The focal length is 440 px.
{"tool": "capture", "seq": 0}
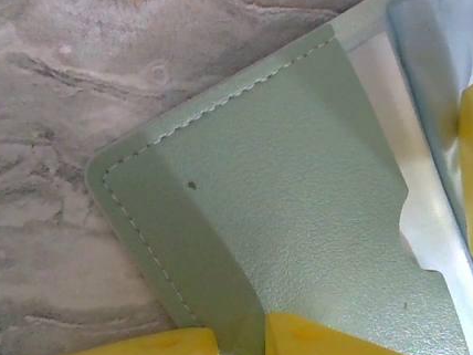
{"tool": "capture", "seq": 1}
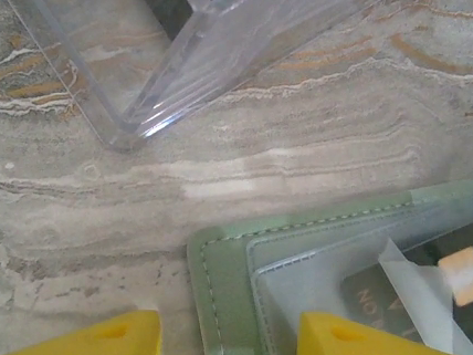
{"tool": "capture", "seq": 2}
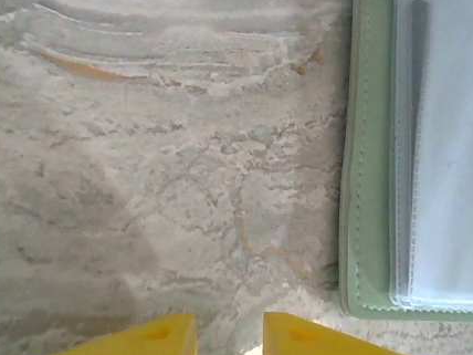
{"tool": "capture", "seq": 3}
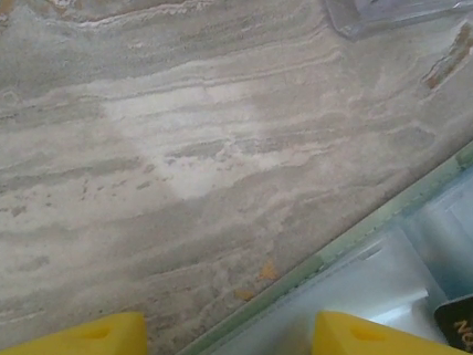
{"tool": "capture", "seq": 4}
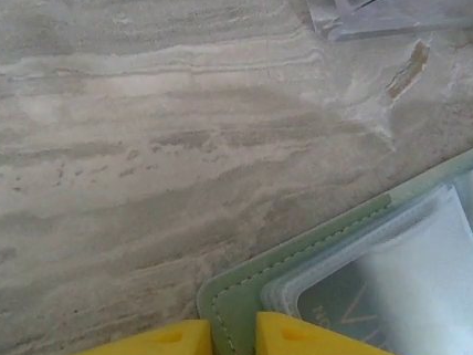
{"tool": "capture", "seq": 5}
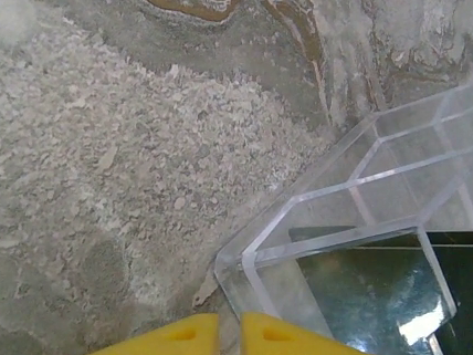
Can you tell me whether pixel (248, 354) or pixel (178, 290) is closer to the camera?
The closer one is pixel (248, 354).

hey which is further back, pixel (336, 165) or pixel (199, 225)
It's pixel (336, 165).

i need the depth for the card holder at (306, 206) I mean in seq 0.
It's 90 mm away.

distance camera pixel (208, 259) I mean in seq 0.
It's 81 mm away.

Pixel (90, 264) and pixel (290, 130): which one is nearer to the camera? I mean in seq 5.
Looks like pixel (90, 264).

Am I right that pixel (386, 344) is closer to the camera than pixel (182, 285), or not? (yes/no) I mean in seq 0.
No

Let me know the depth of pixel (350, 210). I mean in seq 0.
95 mm, roughly.

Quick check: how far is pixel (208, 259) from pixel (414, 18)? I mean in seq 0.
Somewhere around 74 mm.

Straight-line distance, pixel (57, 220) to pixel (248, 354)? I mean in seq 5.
Close to 44 mm.

